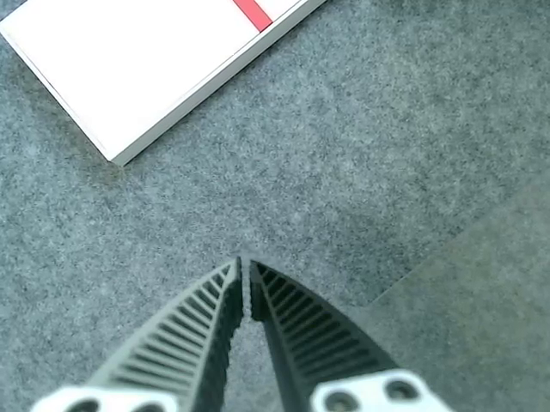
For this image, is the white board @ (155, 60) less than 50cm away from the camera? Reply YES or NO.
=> YES
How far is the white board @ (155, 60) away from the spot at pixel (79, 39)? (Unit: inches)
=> around 1.6in
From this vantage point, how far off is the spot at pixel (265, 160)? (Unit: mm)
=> around 235mm
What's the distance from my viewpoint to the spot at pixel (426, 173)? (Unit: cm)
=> around 23.2cm
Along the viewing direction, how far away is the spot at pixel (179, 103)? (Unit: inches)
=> around 8.8in
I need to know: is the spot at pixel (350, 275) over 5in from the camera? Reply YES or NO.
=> YES
